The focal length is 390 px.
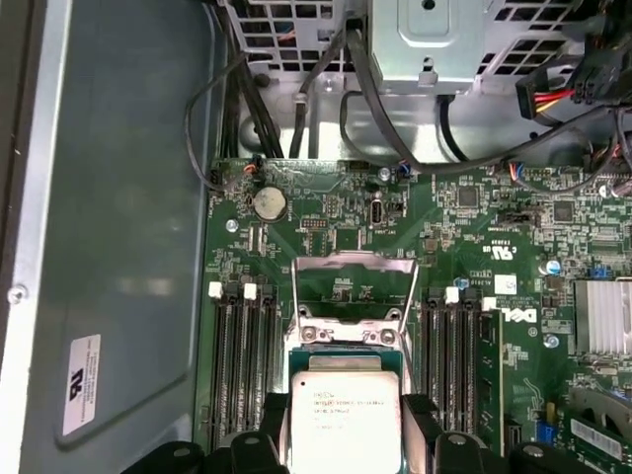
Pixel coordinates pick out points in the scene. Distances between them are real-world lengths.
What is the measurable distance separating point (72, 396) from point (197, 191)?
13.7 cm

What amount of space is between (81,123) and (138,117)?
0.052 metres

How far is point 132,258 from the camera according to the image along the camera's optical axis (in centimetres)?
16.1

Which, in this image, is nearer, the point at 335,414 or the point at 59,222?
the point at 59,222

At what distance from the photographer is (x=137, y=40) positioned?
0.513 ft

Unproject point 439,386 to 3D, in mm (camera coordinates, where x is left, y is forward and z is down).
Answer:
(-73, 228, 85)

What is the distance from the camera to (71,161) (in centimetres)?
10.9

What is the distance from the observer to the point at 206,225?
0.248 metres

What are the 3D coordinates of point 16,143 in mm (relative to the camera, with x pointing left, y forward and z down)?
(76, 98, -25)

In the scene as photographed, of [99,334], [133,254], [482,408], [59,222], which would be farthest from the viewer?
[482,408]

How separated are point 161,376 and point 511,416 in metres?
0.197

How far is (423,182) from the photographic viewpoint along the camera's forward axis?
24.5 centimetres

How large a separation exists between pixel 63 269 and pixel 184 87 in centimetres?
12.9

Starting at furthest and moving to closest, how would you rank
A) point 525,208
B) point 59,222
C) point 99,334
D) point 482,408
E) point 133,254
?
1. point 525,208
2. point 482,408
3. point 133,254
4. point 99,334
5. point 59,222

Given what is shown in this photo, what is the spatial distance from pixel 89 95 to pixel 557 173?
252 millimetres

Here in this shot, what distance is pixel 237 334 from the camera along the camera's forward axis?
236 mm

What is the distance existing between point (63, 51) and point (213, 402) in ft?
0.641

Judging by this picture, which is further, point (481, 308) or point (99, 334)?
point (481, 308)

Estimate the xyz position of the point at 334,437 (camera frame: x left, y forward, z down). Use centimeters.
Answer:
(-0.7, 14.6, 7.4)

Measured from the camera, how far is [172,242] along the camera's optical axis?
0.661ft

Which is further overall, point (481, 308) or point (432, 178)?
point (432, 178)

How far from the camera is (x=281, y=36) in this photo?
22.5cm

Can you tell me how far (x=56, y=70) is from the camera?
101 millimetres
